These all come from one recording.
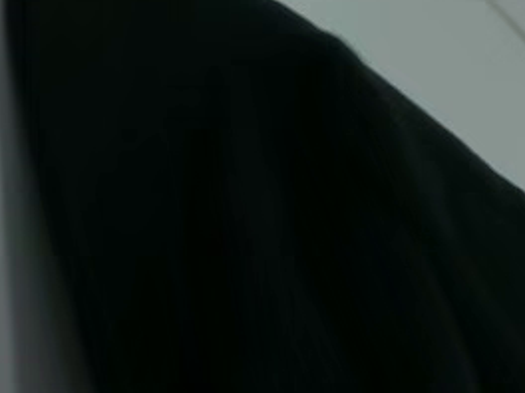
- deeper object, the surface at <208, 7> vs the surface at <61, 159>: The surface at <208, 7>
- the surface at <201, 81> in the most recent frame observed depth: 27.4 cm
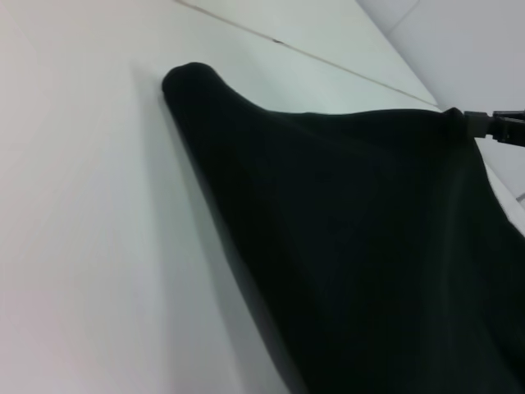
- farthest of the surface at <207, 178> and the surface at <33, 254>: The surface at <207, 178>
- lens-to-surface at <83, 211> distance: 20.4 cm
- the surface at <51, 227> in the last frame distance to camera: 18.9 cm
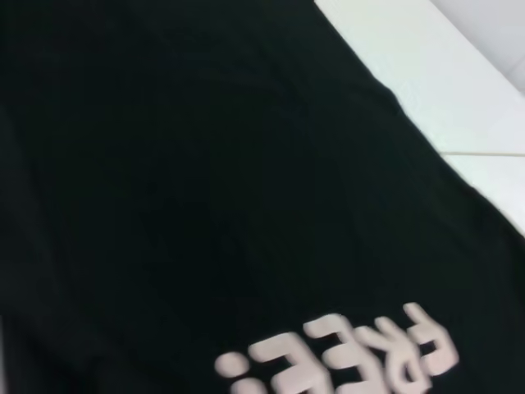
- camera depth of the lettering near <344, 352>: 29.1 cm
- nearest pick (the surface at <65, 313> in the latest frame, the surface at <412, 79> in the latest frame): The surface at <65, 313> in the latest frame
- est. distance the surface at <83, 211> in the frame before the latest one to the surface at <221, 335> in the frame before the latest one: 7.6 cm
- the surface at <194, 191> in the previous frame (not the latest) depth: 26.0 cm
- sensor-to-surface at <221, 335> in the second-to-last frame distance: 20.9 cm
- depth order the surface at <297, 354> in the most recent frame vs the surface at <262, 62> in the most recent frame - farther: The surface at <262, 62> in the most recent frame
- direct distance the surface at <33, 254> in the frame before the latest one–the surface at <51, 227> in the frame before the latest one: 1.5 cm
